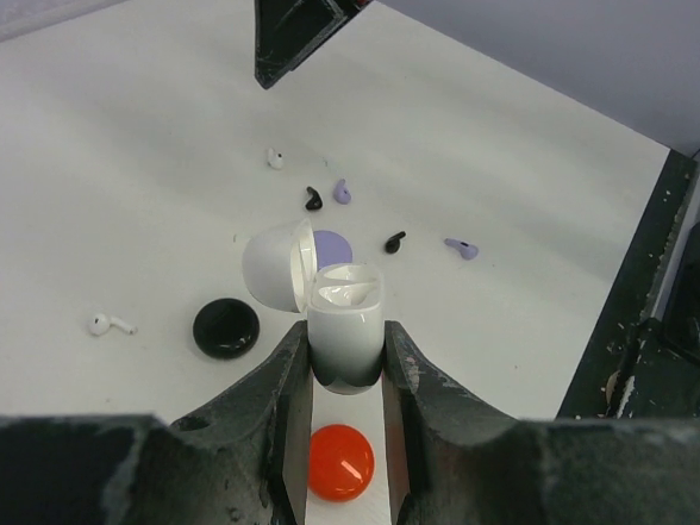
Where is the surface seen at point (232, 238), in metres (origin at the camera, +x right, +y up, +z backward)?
(-0.105, 0.021, -0.417)

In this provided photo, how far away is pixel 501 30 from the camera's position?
725 mm

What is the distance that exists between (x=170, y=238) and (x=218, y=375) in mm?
137

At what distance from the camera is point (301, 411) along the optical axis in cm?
10.5

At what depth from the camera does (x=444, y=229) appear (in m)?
0.46

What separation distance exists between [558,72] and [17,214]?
73.1 centimetres

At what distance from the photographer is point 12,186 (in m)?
0.41

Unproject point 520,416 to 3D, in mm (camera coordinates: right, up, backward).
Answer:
(133, -120, -357)

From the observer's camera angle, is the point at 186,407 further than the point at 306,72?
No

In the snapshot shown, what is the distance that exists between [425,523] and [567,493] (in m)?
0.04

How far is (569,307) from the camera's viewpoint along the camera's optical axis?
43.0 cm

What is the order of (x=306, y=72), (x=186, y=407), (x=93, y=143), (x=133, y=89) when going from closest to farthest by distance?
(x=186, y=407), (x=93, y=143), (x=133, y=89), (x=306, y=72)

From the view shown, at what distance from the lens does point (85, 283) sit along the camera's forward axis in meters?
0.37

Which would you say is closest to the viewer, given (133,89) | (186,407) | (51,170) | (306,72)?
(186,407)

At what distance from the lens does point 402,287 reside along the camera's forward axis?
413mm

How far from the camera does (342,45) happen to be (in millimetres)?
643

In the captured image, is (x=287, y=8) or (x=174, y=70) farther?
(x=174, y=70)

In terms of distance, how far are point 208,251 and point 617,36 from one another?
627mm

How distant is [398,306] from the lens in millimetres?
401

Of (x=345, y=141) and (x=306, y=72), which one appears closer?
(x=345, y=141)

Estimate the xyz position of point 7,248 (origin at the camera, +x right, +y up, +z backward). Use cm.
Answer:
(-27.8, 1.2, -37.6)

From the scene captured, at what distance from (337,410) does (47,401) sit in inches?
7.79

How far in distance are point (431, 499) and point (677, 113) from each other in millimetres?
788
